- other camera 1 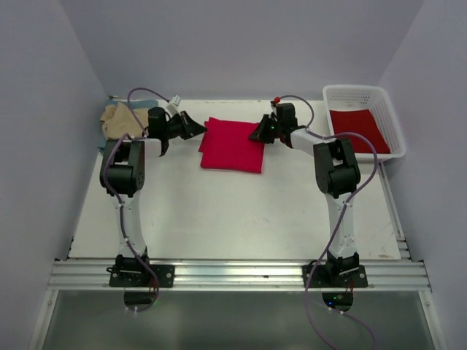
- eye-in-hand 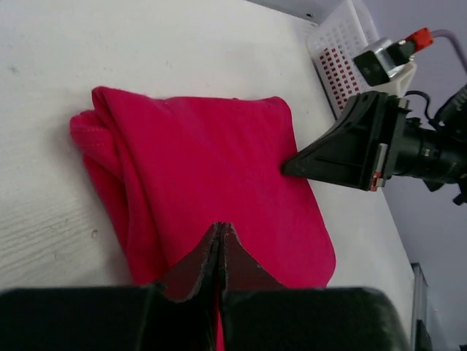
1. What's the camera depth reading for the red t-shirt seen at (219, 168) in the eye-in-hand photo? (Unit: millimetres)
228 millimetres
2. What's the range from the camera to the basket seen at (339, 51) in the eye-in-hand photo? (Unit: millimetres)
521 millimetres
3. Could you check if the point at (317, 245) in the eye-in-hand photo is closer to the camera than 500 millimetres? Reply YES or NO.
YES
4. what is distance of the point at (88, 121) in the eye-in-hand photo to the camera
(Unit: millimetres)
169 millimetres
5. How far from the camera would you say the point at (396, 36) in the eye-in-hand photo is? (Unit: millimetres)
670 millimetres
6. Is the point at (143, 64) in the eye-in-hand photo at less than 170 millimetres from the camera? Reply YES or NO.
NO
